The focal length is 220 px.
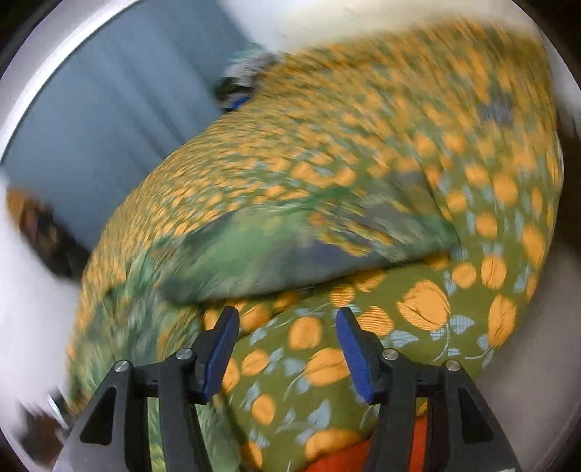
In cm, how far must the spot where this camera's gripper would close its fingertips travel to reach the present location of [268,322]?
12.5

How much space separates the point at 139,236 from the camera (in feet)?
2.28

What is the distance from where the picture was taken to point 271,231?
277 mm

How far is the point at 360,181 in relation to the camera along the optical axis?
1.029 feet

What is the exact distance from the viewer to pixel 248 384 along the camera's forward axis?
0.20m

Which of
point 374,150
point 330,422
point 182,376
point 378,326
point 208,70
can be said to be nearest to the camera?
point 182,376

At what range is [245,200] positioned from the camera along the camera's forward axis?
45.1 cm

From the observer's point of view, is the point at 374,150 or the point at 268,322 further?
the point at 374,150

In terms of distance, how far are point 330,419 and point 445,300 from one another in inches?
5.57

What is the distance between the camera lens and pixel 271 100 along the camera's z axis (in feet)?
3.35

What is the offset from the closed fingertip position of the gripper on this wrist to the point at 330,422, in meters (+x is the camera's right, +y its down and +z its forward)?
(0.035, 0.100, 0.005)

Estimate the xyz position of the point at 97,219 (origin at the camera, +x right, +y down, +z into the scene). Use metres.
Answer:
(-2.205, -0.357, 1.901)

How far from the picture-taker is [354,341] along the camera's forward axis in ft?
0.30

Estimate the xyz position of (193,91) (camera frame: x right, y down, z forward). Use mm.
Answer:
(-947, -1612, 1703)

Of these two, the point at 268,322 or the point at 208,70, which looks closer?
the point at 268,322

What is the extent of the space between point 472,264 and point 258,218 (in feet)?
0.90

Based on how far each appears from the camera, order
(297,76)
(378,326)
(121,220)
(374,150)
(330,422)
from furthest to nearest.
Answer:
1. (121,220)
2. (297,76)
3. (374,150)
4. (378,326)
5. (330,422)

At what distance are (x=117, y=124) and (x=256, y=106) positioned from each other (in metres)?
1.70

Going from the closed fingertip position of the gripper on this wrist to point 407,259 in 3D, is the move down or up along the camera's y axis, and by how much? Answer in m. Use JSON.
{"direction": "up", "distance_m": 0.026}

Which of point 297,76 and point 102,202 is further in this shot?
point 102,202

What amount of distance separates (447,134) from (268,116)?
29.55 inches

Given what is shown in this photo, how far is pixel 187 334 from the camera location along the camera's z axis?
10.09 inches

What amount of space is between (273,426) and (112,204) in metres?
2.73

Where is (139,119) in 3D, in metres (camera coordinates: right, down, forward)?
(-1.512, -1.337, 1.633)

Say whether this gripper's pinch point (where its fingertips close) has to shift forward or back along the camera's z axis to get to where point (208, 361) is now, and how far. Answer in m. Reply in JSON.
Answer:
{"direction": "back", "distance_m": 0.054}

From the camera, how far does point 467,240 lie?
0.18m

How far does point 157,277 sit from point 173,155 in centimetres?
137.8
